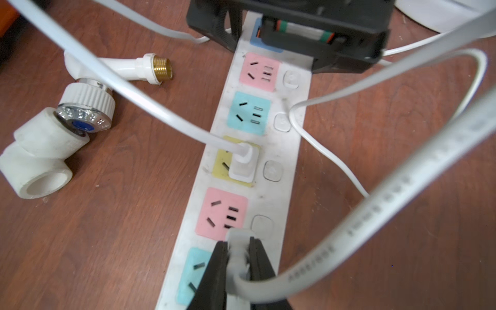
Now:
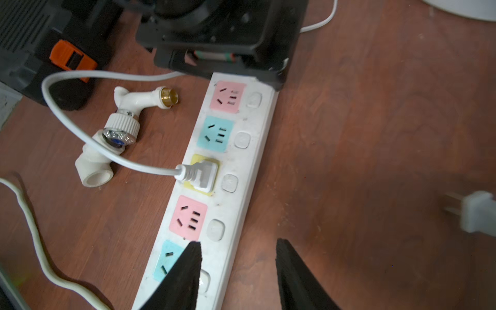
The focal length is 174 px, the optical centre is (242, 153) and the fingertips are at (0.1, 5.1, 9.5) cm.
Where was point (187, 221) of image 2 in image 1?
[222, 220]
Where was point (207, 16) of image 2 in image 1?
out of view
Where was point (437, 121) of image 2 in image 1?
[421, 106]
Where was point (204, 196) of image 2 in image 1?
[242, 187]
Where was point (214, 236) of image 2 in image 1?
[261, 235]
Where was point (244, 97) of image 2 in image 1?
[280, 75]
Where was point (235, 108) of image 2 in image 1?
[271, 86]
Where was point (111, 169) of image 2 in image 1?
[69, 168]
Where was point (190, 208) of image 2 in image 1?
[225, 202]
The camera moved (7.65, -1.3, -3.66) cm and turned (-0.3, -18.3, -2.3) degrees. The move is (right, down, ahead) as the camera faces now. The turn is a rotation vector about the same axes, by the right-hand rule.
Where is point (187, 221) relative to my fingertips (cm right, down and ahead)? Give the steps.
Match in image 1: (222, 220)
Lens distortion: small
With the camera's turn undone = (222, 220) rotated by (0.3, 18.3, 2.3) degrees = (275, 220)
Parallax in x = 275 - 187 = 88 px
Pixels from centre = 275 - 242 = 33 px
Depth = (focal length × move right - pixels from centre × move ahead) / parallax = (174 × 7.65 - 33 × (-3.66)) / 88 = (1331.1 - (-120.78)) / 88 = 1451.88 / 88 = 16.5 cm
Right of the camera ≈ -5.1 cm
Down from the camera ≈ 6.0 cm
Offset = (right, down, depth) - fingertips = (-5.1, 6.0, 16.5) - (0.1, 5.1, 9.5) = (-5.2, 0.9, 7.0) cm
Between the fingers? no
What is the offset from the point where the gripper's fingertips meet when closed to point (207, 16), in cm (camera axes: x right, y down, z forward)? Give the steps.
Match in image 1: out of view, so can't triangulate
Depth ≈ 10.1 cm
Right of the camera ≈ -2.0 cm
Down from the camera ≈ -7.5 cm
Offset = (right, down, depth) - fingertips = (-2.0, -7.5, 10.1) - (0.1, 5.1, 9.5) = (-2.1, -12.6, 0.6) cm
Between the fingers? no
